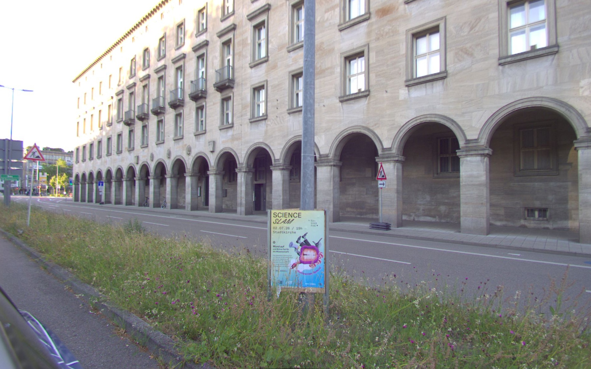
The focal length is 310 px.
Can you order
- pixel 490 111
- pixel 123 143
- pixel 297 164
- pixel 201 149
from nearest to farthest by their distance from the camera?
pixel 490 111, pixel 297 164, pixel 201 149, pixel 123 143

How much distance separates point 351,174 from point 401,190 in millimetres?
5564

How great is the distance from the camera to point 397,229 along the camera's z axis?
1416 cm

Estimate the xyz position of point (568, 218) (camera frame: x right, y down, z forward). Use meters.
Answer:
(11.68, 1.43, 12.92)

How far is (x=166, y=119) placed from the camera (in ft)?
97.7

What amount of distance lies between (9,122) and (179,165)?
12.2 m

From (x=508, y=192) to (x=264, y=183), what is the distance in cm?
1649

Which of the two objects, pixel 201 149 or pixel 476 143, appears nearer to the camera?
pixel 476 143

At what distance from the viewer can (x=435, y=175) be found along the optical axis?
16491 millimetres

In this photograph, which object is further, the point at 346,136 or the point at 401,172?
the point at 346,136

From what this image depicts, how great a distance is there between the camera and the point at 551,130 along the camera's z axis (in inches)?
535

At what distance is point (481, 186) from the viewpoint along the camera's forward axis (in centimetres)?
1206

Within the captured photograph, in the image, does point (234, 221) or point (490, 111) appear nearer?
point (490, 111)

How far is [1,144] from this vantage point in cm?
2262

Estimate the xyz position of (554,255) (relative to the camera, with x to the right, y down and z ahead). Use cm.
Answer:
(762, 203, 887)

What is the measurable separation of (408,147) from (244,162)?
10.9 meters

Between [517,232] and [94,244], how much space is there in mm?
14682

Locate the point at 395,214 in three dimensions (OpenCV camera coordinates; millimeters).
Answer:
(4868, 1431, 14355)

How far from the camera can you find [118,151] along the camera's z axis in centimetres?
3841

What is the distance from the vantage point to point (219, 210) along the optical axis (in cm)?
2429

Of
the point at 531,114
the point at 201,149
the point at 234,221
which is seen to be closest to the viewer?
the point at 531,114

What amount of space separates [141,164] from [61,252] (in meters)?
29.7

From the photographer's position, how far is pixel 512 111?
1152cm
